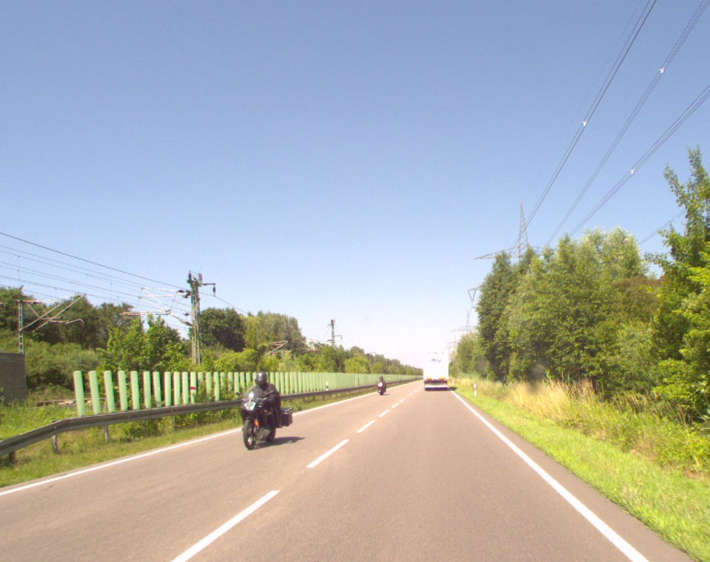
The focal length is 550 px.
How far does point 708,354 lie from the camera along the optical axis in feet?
37.5

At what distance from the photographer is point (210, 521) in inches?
228

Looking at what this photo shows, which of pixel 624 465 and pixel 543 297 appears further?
pixel 543 297

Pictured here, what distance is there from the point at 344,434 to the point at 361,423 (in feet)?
12.5

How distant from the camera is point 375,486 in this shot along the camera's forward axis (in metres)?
7.28

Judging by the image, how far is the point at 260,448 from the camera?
12.0 m

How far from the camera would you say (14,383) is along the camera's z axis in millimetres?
20458

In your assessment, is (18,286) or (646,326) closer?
(646,326)

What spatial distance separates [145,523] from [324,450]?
5.69m

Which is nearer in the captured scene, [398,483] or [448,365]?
[398,483]

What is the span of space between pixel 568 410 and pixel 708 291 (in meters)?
6.42

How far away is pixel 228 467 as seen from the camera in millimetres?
9595

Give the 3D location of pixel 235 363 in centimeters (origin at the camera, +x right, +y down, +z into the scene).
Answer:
(-678, 493, 3290)

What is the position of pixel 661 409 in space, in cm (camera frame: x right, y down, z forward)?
(863, 347, 1395)

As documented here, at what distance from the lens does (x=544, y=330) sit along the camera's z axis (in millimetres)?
27669

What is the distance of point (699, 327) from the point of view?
11.6m

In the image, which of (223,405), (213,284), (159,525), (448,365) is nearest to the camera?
(159,525)

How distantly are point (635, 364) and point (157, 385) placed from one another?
51.2 feet

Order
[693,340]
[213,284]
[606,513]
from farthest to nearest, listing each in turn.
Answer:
[213,284] → [693,340] → [606,513]

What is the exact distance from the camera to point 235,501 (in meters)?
6.79

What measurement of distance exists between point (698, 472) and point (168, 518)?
7470mm

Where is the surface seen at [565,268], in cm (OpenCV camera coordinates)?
(1053, -61, 2642)

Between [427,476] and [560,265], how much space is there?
21075 mm
